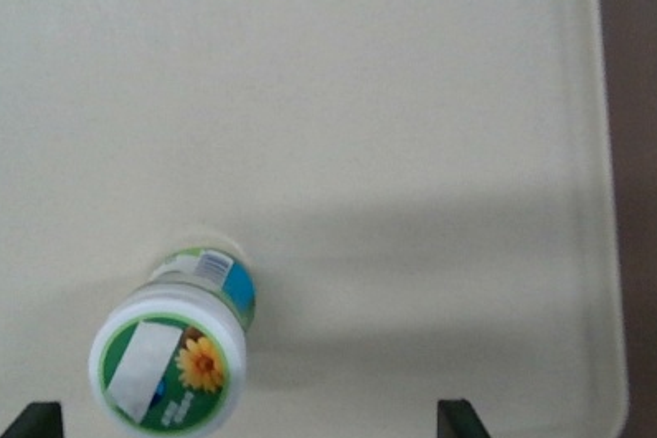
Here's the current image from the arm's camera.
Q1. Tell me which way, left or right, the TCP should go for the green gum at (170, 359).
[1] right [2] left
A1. [2]

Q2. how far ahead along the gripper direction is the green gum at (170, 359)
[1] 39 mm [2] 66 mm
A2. [2]

